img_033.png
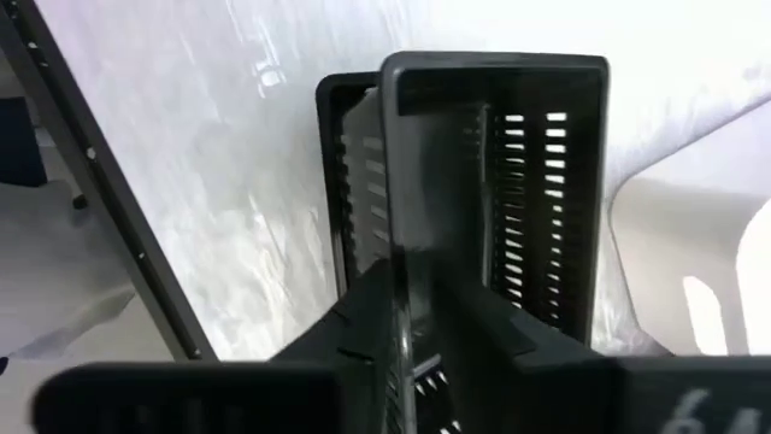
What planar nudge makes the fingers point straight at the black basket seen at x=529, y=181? 5.5 cm right and 0.7 cm up
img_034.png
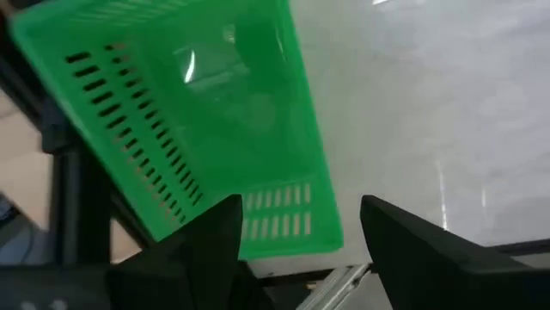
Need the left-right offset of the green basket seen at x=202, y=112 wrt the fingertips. 6.6 cm left
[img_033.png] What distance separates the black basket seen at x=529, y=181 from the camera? 17.7 cm
